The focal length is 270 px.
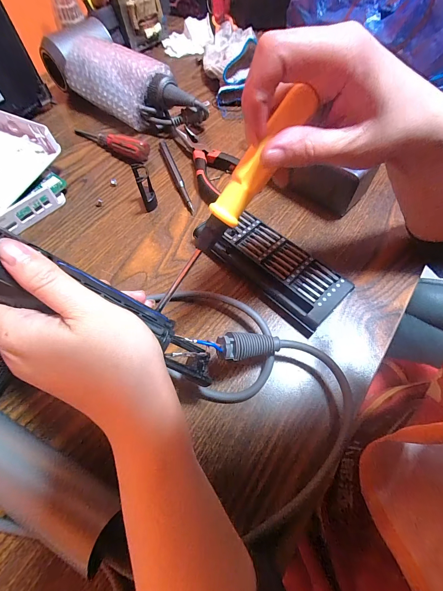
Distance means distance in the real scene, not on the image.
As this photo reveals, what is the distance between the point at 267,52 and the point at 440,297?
0.48 metres

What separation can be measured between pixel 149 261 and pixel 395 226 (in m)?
0.27

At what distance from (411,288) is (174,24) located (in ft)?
2.27

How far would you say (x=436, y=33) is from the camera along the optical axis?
283 millimetres

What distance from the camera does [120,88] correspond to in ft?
1.22

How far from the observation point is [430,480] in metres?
0.21

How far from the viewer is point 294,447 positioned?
0.20m

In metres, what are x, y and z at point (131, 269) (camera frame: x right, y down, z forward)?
(-0.093, -0.027, 0.283)

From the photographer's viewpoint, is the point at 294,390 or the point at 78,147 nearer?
the point at 294,390

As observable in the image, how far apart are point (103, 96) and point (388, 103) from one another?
396 mm

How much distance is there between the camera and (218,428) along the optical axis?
0.21 m

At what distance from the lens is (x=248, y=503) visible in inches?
7.17

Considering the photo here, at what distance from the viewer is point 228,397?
213mm

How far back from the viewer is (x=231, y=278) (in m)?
0.28

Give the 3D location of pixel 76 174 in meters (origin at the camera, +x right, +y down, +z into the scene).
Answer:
(-0.189, -0.159, 0.357)

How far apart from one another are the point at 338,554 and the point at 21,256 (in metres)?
0.37

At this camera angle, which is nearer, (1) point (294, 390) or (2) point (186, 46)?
(1) point (294, 390)

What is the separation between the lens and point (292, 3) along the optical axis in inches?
14.12

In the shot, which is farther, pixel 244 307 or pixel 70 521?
pixel 244 307

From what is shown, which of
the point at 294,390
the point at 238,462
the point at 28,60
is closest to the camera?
the point at 238,462

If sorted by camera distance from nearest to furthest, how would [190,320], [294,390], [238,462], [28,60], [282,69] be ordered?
[282,69], [238,462], [294,390], [190,320], [28,60]

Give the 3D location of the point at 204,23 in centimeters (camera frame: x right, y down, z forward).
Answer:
(-3.2, -52.6, 53.0)
